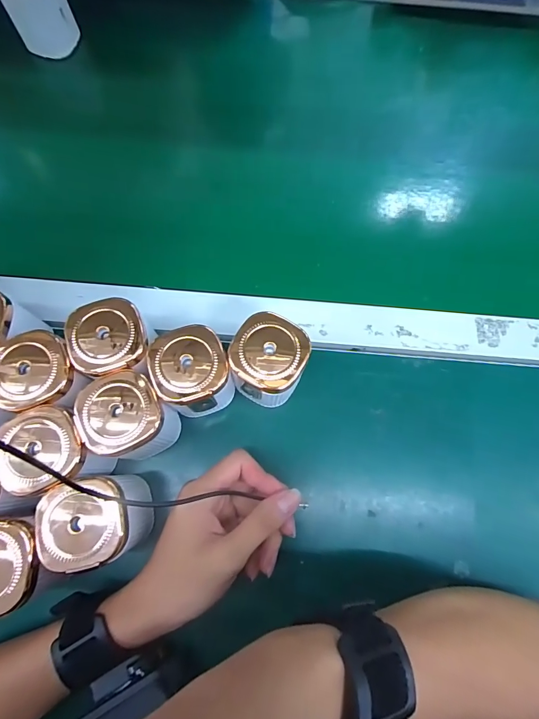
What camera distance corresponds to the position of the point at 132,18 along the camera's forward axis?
52.5cm

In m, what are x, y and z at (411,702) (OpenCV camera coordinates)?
(0.058, 0.140, 0.160)

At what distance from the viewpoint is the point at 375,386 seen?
346 millimetres

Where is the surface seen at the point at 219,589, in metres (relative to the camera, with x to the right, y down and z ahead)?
(-0.031, 0.145, 0.246)

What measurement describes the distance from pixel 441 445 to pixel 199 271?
79.0 centimetres

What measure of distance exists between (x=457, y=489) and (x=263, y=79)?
0.642 m

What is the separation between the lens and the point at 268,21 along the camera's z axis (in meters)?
0.551

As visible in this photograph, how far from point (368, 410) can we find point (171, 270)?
0.812m

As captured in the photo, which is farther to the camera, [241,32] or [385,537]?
[241,32]

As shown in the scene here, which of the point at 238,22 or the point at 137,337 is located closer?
the point at 137,337

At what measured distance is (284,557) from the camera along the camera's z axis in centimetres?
30.6

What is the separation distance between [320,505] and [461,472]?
0.123 m

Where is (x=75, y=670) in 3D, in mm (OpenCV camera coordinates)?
(-118, 188, 236)

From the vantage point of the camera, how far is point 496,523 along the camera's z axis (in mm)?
314

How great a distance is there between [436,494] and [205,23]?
2.196ft

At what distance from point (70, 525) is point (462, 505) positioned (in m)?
0.294

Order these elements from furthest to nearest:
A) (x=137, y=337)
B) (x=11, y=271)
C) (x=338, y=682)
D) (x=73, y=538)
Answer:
1. (x=11, y=271)
2. (x=137, y=337)
3. (x=73, y=538)
4. (x=338, y=682)

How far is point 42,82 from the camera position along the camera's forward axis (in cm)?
55.4

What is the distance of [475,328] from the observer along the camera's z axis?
1.162 feet

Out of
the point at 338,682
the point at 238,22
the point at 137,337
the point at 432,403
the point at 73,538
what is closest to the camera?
the point at 338,682

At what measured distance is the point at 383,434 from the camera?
336 millimetres

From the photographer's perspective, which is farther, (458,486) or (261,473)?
(458,486)

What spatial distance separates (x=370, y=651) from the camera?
0.160 m
